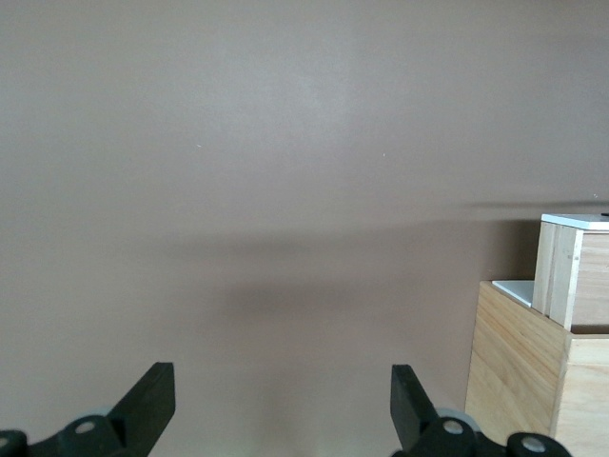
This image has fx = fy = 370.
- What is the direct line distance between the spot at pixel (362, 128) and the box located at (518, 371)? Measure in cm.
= 41.1
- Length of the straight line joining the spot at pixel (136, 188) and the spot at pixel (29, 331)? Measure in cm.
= 29.9
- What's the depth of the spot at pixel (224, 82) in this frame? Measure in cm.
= 53.0
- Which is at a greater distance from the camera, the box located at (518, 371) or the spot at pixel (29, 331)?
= spot at pixel (29, 331)
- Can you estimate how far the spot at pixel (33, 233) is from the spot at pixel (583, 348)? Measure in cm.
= 75.9
